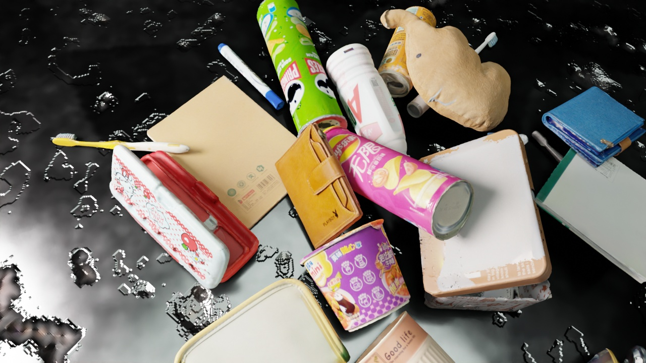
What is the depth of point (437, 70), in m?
0.615
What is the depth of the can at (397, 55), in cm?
71.8
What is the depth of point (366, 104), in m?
0.621
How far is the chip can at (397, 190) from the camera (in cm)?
55.6
